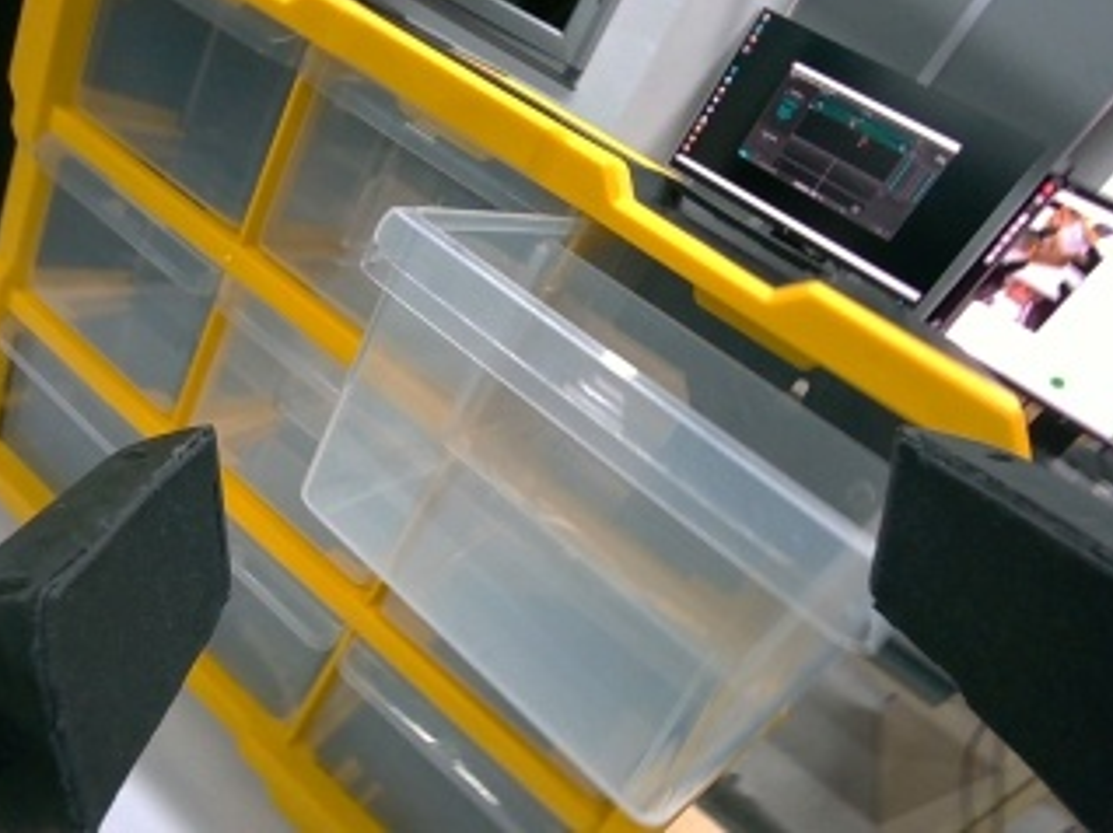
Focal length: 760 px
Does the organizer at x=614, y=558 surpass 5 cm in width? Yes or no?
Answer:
yes
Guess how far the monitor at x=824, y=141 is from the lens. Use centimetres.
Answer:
154 cm
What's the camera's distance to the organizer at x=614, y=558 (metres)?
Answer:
0.15 m
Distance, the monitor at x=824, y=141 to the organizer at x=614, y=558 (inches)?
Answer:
65 in
